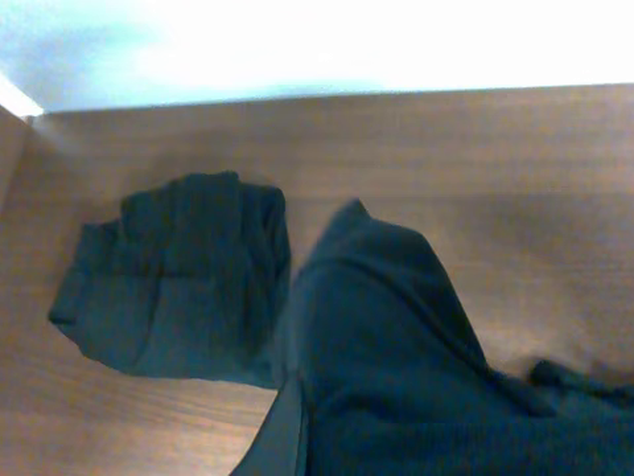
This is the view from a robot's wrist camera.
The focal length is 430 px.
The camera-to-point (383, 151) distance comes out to 0.54 m.
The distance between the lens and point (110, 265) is 0.45 m.
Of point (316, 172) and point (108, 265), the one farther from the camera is point (316, 172).
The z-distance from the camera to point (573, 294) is 0.44 m.
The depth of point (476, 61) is 0.50 m.
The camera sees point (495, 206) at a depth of 0.49 m.
